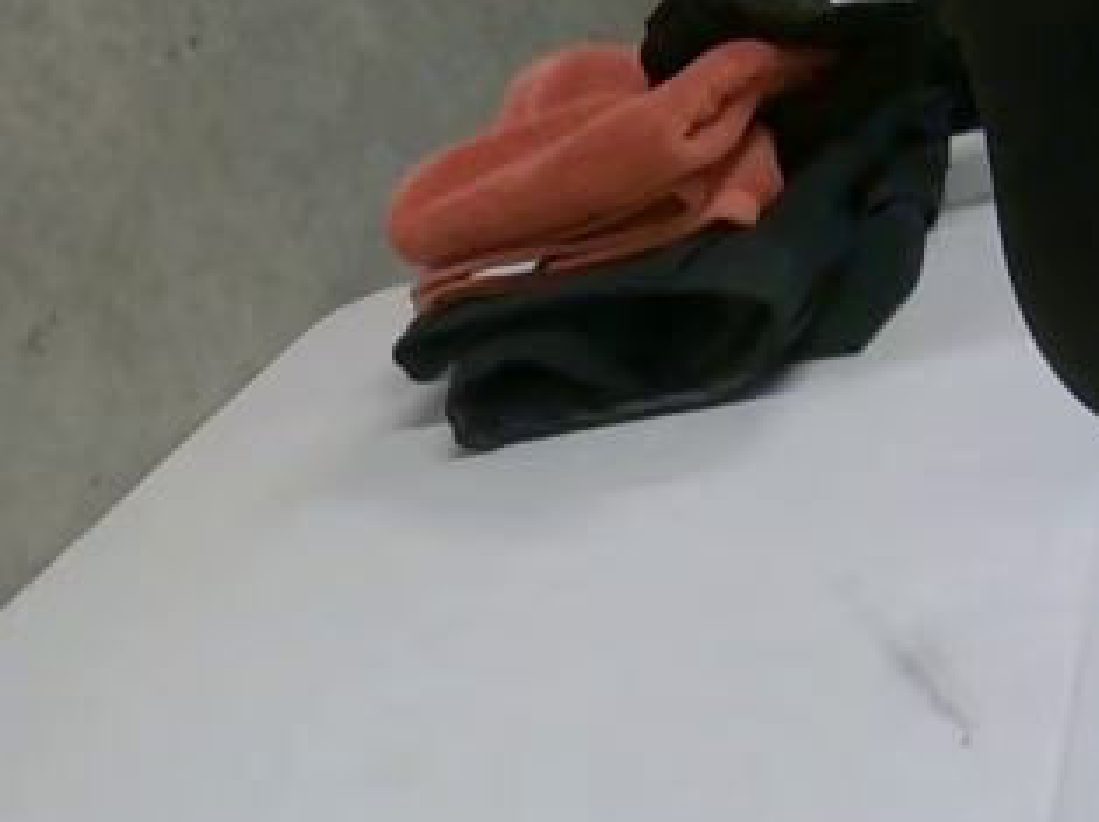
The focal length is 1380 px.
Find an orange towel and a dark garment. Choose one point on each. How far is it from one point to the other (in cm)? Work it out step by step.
Orange towel: at (600, 169), depth ≈ 56.0 cm
Dark garment: at (687, 327), depth ≈ 55.0 cm
Offset across the image ≈ 7.2 cm
Depth offset = 56.0 - 55.0 = 1.0 cm
Straight-line distance = sqrt(offset across the image^2 + depth offset^2) = sqrt(7.2^2 + 1.0^2) = 7.3 cm
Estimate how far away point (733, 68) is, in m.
0.566
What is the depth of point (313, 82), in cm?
101.4
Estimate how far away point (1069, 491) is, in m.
0.397
